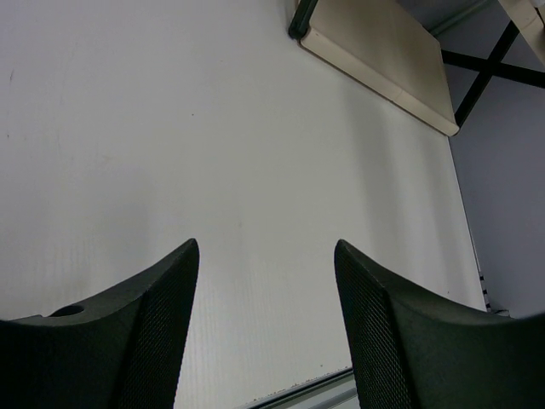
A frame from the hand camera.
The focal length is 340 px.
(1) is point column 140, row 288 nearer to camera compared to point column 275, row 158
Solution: Yep.
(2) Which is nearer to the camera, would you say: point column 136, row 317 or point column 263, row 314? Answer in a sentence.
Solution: Looking at point column 136, row 317 and point column 263, row 314, the camera sits closer to point column 136, row 317.
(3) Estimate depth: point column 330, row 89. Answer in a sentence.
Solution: In camera coordinates, point column 330, row 89 has a depth of 501 millimeters.
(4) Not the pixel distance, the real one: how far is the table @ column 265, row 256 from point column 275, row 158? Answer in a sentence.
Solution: From the table @ column 265, row 256 to point column 275, row 158 it is 116 millimeters.
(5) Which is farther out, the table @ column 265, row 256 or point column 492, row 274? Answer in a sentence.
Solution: Seen from the camera, of the table @ column 265, row 256 and point column 492, row 274 the further one is point column 492, row 274.
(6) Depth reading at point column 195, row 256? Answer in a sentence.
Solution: From the viewpoint of this photo, point column 195, row 256 is 140 millimeters away.
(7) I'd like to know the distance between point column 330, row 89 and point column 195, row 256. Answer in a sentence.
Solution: Between point column 330, row 89 and point column 195, row 256, the distance is 428 millimeters.
